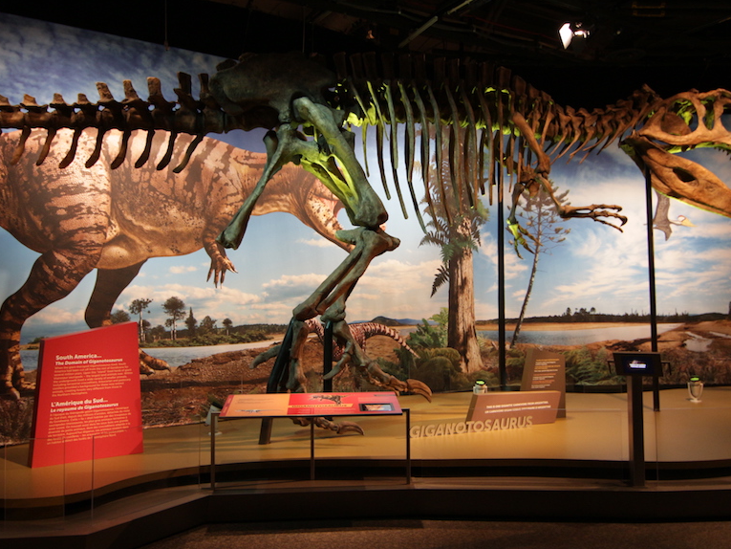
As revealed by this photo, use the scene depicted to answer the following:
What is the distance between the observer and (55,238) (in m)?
5.92

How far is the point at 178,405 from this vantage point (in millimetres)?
6654

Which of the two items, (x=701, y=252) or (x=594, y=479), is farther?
(x=701, y=252)

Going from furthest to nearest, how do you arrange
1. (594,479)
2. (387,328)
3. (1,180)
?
(387,328) → (1,180) → (594,479)

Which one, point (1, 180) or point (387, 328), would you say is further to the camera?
point (387, 328)

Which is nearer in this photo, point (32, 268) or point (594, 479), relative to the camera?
point (594, 479)

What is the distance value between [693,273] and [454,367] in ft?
13.0

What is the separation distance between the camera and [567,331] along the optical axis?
9.32 meters

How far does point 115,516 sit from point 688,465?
3.41m

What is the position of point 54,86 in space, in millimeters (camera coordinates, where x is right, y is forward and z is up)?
(-2934, 5925, 1776)

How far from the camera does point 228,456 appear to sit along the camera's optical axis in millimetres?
3934

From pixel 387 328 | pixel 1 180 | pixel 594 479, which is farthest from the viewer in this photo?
pixel 387 328

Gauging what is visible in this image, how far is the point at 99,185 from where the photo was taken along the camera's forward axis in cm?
615

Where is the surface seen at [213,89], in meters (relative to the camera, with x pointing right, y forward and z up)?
(-1.19, 4.90, 1.45)

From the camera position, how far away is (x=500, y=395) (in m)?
4.93

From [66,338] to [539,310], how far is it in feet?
22.5

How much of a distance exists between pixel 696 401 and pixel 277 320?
15.4ft

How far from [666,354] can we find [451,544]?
725 centimetres

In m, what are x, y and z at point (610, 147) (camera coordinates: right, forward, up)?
(3.80, 9.65, 1.97)

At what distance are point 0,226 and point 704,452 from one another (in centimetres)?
594

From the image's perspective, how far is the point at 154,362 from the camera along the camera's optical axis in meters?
6.56

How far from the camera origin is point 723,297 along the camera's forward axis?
9.28 metres

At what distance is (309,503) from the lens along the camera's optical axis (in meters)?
3.84
